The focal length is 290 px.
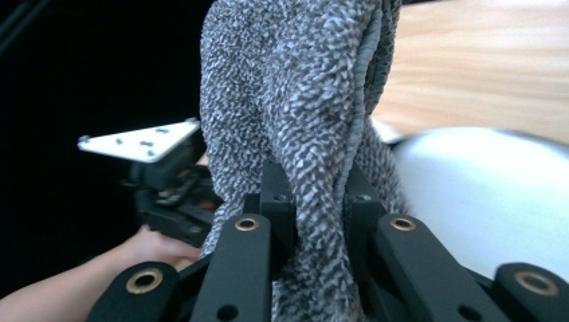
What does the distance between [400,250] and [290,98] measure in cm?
4.8

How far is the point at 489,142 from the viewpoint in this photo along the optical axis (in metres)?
0.248

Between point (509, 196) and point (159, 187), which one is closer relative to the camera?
point (509, 196)

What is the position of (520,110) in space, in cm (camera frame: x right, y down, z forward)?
(20.1, -4.3, 24.6)

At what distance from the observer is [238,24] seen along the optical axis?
10.8 cm

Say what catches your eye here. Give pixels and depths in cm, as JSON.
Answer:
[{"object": "cloth", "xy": [295, 101], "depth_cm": 8.1}]

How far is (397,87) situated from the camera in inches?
13.83

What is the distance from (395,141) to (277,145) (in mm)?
252

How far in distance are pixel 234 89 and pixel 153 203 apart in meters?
0.192

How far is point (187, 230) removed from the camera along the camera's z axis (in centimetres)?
24.4

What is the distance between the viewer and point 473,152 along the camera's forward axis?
0.826 feet

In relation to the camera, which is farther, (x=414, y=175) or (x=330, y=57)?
(x=414, y=175)

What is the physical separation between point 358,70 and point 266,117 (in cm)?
3.4

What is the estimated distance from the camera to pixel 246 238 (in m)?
0.067

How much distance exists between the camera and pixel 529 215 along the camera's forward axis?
0.203 metres

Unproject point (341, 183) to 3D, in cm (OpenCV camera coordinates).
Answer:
(1.6, 0.6, 8.2)

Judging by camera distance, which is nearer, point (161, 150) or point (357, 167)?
point (357, 167)

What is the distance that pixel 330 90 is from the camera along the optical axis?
79 millimetres
